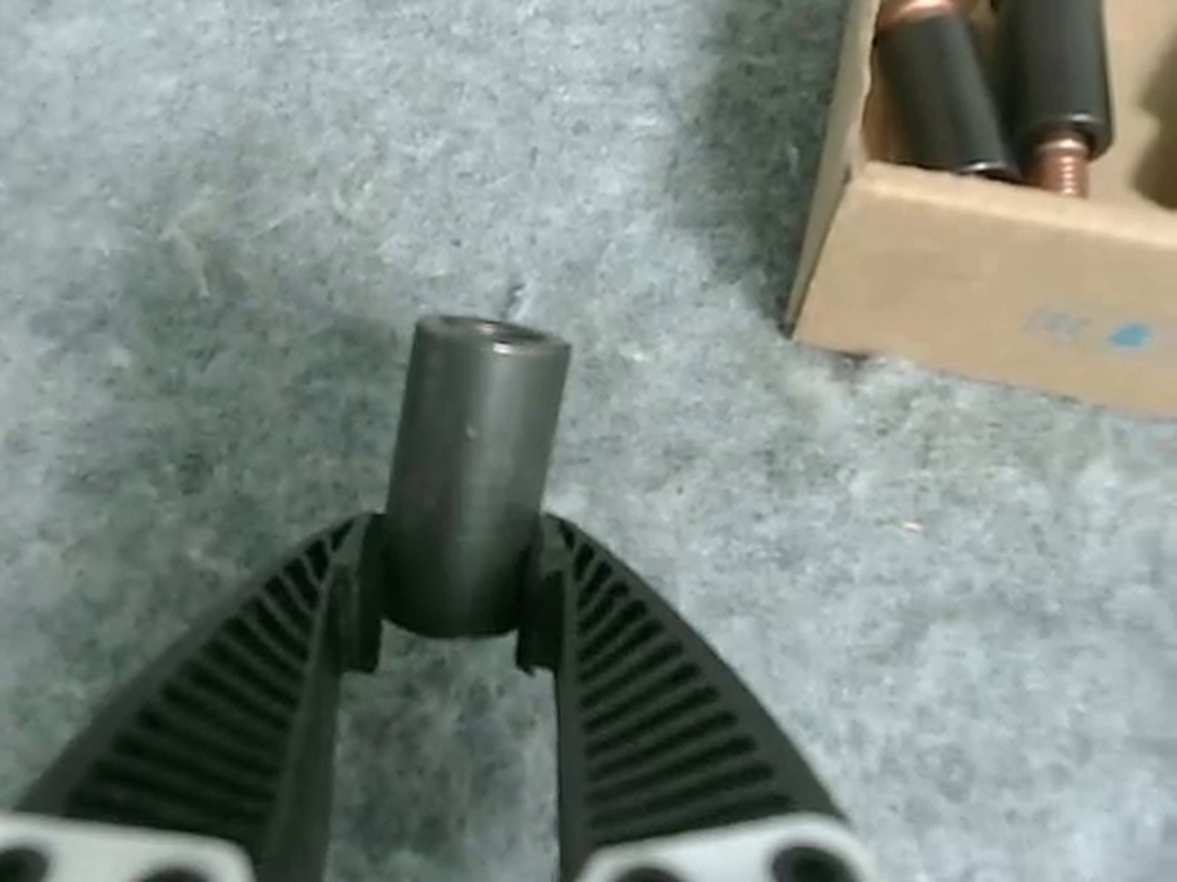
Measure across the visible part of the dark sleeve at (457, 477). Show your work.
Real size ~ 1.9 cm
Endpoints: (393, 465), (544, 494)
Apparent size = sqrt((544 - 393)**2 + (494 - 465)**2) = 154 px
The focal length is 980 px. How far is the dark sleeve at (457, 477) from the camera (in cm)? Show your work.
Distance from the camera = focal length * real size / apparent size = 980 * 1.9 / 154 = 12.1 cm
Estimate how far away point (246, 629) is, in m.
0.10
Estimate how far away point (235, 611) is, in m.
0.10
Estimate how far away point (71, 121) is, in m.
0.22
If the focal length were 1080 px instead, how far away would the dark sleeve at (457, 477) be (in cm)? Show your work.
Distance from the camera = focal length * real size / apparent size = 1080 * 1.9 / 154 = 13.3 cm
